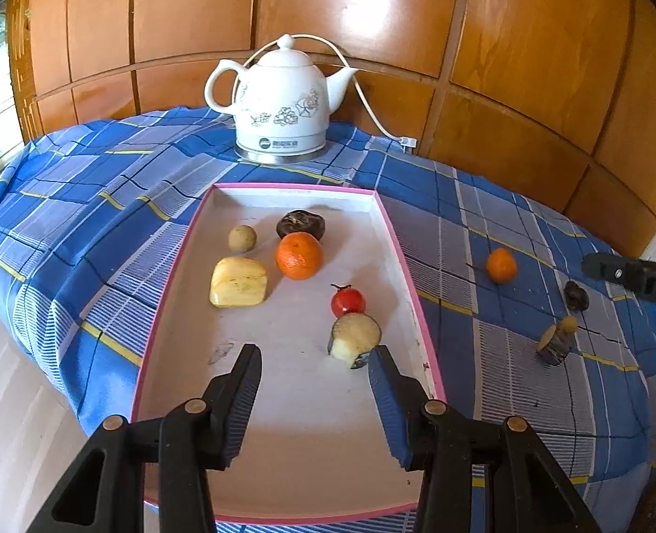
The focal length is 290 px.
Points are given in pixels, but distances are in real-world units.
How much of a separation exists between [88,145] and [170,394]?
0.654m

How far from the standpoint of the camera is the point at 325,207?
0.322 meters

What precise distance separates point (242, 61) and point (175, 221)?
0.432 metres

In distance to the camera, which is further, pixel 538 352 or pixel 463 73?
pixel 463 73

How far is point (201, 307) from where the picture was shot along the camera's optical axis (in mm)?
209

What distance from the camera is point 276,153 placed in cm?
39.4

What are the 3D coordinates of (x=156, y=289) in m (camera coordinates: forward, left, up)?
(0.216, 0.149, -0.019)

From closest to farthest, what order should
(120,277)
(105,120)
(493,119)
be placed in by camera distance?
1. (120,277)
2. (493,119)
3. (105,120)

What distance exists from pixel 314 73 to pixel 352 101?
0.578 ft

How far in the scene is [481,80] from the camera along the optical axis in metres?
0.395

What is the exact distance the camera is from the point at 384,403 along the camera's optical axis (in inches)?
3.33

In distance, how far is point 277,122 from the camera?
0.358 meters

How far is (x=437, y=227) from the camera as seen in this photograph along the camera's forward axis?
0.343m

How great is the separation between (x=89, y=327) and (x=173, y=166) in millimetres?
277

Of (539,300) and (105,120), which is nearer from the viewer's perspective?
(539,300)

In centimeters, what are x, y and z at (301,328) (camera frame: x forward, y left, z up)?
(21.1, 2.0, -4.7)

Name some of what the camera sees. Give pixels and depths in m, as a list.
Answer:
- pink-rimmed white tray [366,254]: 0.279 m
- white kettle [281,105]: 0.343 m
- yellow fruit [238,282]: 0.205 m
- dark fruit [301,225]: 0.261 m
- red tomato [347,302]: 0.210 m
- small brownish round fruit [241,238]: 0.245 m

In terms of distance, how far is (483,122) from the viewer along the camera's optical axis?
452mm
